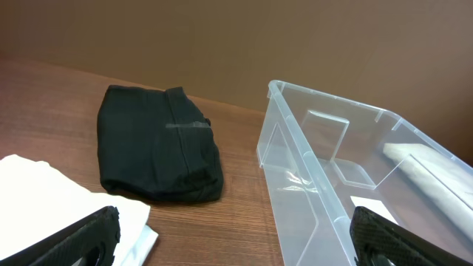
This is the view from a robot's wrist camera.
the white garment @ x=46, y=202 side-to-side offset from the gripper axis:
181 millimeters to the left.
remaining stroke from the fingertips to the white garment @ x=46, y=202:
103 millimeters.
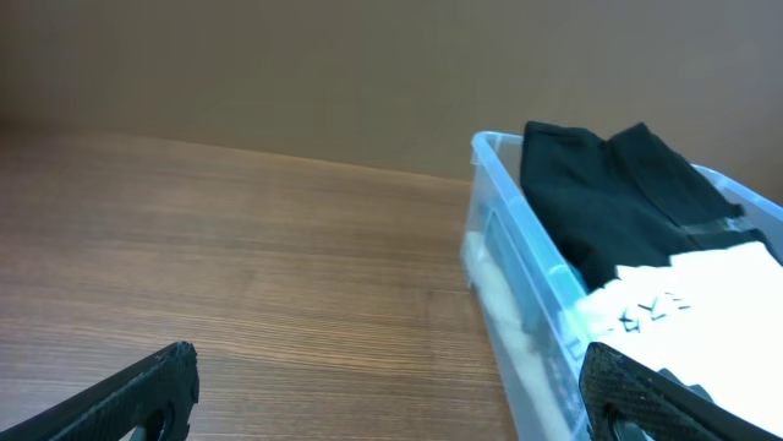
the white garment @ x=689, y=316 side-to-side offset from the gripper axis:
160 millimeters to the right.
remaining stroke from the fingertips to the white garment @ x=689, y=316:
96 millimeters.
